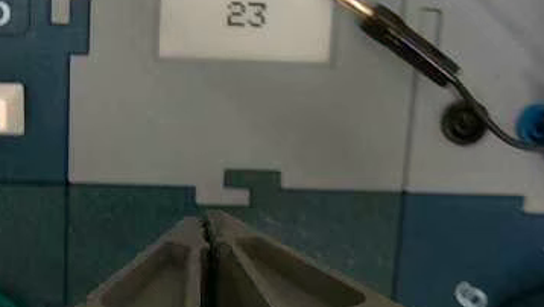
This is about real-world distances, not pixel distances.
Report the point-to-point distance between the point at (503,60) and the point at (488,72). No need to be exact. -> 5 millimetres
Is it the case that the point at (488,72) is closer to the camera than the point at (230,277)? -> No
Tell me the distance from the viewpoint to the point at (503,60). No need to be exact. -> 198 millimetres
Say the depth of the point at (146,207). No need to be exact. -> 189 millimetres
